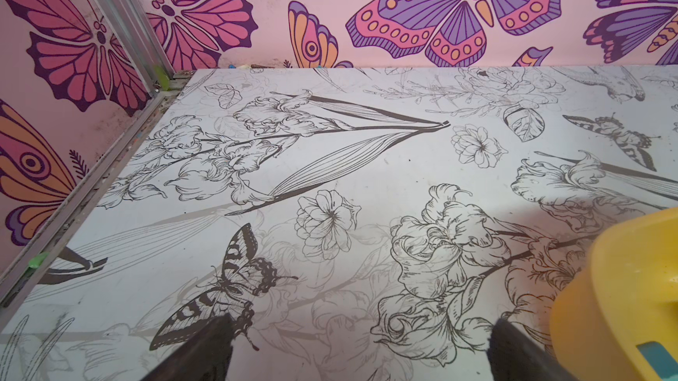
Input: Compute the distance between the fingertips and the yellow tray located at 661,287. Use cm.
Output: 22.2 centimetres.
